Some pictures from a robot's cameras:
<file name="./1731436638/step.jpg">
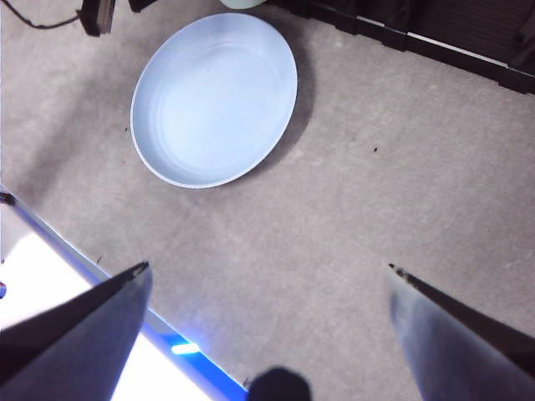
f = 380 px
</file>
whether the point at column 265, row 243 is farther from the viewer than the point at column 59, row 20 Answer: No.
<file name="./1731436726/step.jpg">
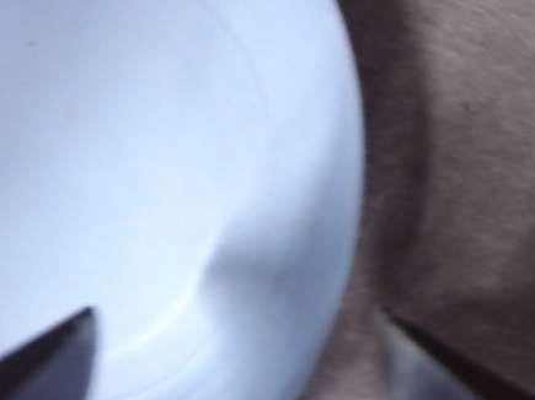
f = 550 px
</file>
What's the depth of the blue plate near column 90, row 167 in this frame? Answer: About 170 mm.
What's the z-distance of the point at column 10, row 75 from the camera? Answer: About 184 mm.
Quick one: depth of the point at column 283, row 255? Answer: About 145 mm.
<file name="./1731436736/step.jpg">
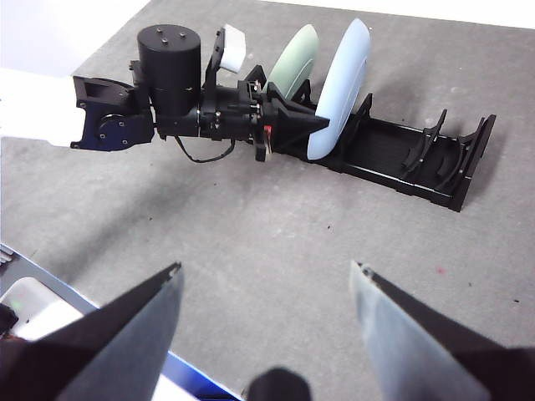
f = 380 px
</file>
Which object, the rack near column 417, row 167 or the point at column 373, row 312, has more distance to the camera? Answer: The rack near column 417, row 167.
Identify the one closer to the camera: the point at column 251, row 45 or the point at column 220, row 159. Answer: The point at column 220, row 159.
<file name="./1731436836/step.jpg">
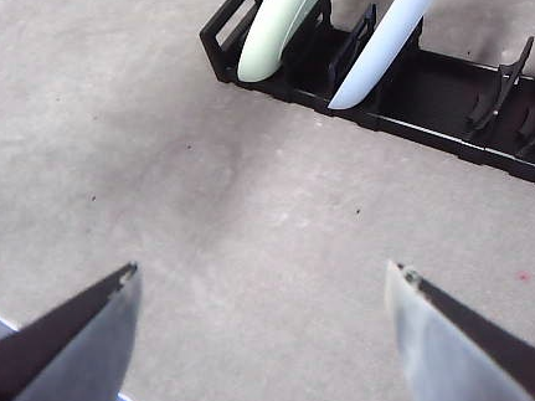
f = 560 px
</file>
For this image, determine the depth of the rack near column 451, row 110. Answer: About 587 mm.
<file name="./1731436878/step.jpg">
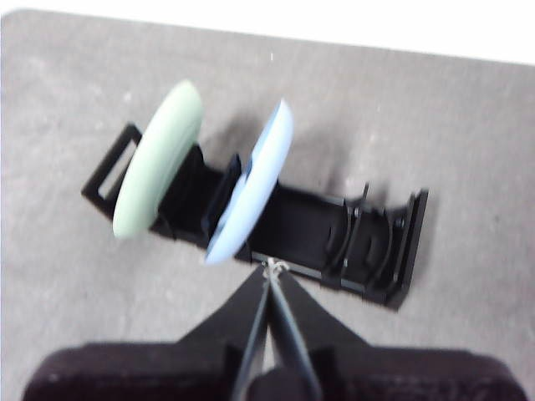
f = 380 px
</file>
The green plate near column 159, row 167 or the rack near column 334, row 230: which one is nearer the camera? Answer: The green plate.
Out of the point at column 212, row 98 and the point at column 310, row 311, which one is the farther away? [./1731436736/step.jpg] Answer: The point at column 310, row 311.
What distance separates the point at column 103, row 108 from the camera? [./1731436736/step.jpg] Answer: About 389 mm.
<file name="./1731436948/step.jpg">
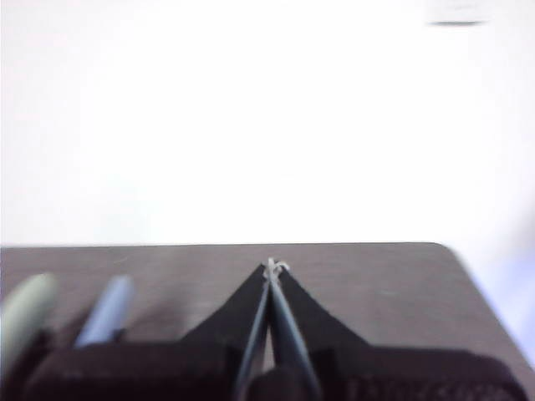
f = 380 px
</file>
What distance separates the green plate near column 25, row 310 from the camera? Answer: About 461 mm.
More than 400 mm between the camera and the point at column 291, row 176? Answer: Yes.
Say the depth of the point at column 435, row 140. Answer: About 747 mm.
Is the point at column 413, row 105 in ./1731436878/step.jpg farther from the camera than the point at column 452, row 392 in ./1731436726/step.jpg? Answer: Yes.
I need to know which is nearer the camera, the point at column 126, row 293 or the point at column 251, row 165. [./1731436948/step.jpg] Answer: The point at column 126, row 293.
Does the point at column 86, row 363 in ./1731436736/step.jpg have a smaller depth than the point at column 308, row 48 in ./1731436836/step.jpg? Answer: Yes.
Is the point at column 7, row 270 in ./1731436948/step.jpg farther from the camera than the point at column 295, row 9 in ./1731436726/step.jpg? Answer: Yes.
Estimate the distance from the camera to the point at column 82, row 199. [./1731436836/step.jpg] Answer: About 644 mm.
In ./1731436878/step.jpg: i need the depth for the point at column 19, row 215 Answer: About 556 mm.
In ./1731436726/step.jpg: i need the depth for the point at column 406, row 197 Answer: About 139 mm.
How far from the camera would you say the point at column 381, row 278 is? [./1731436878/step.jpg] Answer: About 419 mm.
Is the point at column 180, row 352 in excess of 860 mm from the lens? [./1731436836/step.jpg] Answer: No.
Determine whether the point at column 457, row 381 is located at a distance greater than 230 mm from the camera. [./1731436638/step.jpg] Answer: No.
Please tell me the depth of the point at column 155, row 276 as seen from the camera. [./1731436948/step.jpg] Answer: About 769 mm.
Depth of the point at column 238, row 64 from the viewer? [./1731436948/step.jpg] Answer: About 690 mm.
